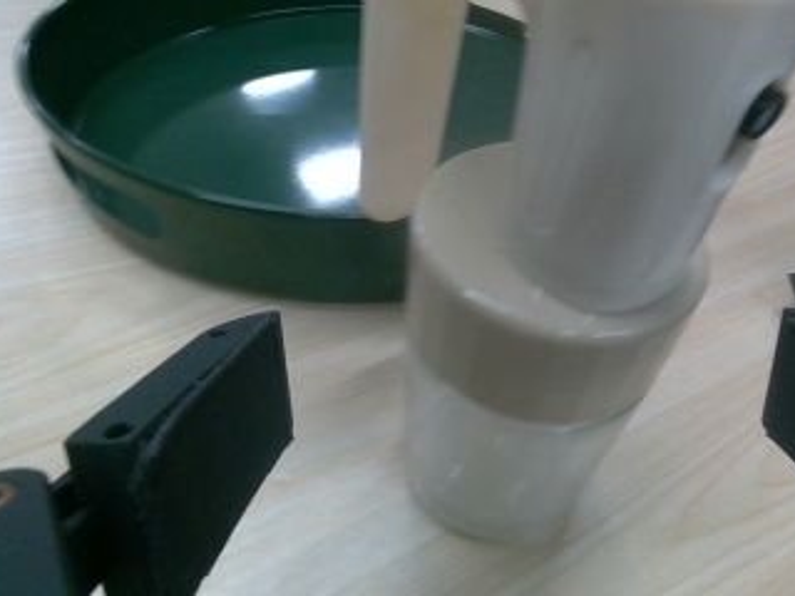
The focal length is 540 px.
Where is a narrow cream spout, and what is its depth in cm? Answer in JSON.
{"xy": [411, 28], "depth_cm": 12.3}
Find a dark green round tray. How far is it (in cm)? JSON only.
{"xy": [190, 93], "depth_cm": 31.5}
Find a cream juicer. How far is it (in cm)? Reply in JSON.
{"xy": [565, 214], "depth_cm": 8.7}
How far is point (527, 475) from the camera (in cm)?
12.9
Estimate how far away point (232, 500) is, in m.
0.08
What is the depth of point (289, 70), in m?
0.34
